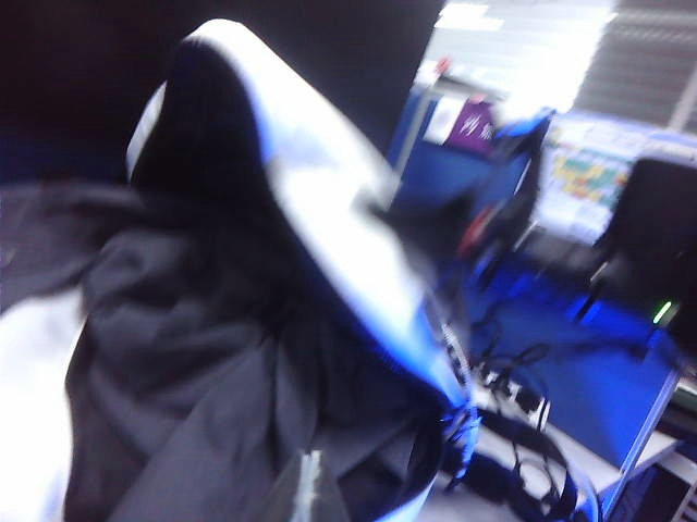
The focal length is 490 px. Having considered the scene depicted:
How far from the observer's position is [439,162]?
3.329 feet

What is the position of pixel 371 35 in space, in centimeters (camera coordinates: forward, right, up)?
(66.0, 1.9, 30.2)

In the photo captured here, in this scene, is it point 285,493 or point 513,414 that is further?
point 513,414

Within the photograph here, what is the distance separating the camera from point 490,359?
792 mm

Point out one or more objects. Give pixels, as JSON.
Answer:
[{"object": "arching white panel", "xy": [317, 218]}]

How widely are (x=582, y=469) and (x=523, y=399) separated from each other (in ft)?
0.363

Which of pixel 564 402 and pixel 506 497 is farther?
pixel 564 402

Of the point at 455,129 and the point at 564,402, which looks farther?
the point at 455,129

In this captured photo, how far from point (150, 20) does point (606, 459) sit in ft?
2.589

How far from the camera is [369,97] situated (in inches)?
27.78

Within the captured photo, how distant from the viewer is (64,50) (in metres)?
0.462

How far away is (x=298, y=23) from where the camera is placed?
58.9 cm

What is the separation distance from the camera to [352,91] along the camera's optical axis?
2.236 ft

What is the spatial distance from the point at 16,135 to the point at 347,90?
39.0cm

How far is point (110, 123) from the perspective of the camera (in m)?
0.517

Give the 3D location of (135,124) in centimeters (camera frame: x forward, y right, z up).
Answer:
(53.2, -23.8, 14.8)

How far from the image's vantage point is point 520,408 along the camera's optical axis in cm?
70.3

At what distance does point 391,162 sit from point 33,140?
688mm
